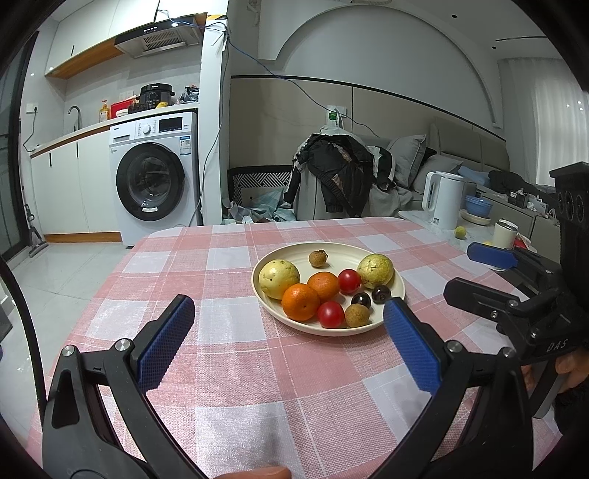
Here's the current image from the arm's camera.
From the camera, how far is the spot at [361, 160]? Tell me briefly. 1203 millimeters or so.
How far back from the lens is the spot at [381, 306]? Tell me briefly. It's roughly 255 millimeters from the lens.
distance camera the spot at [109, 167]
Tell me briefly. 1167 millimeters or so.
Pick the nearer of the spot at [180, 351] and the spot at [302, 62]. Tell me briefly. The nearer one is the spot at [180, 351].
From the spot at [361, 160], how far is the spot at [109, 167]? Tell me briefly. The distance is about 1672 millimeters.
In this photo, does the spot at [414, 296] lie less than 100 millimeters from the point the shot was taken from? No.
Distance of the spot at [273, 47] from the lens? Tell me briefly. Looks like 1451 millimeters.
